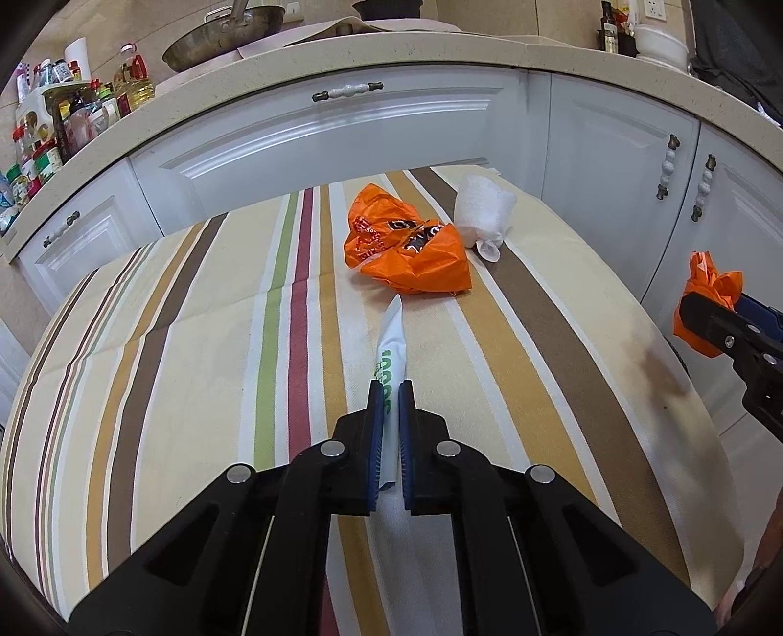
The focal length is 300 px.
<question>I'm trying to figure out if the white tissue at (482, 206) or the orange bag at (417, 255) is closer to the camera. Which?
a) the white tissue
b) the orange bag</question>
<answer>b)</answer>
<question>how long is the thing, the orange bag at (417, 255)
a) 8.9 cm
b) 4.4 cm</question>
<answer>a)</answer>
